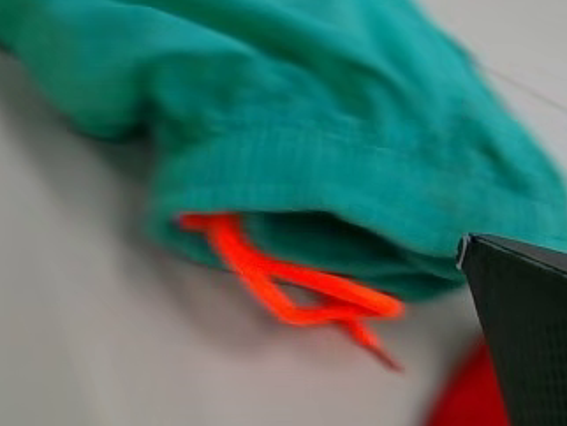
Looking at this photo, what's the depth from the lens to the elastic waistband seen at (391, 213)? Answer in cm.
I'd estimate 21 cm.
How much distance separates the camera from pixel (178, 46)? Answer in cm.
20 cm.
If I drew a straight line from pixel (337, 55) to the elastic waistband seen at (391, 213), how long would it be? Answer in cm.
They're about 5 cm apart.
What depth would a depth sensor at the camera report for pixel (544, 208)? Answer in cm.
Pixel (544, 208) sits about 23 cm away.
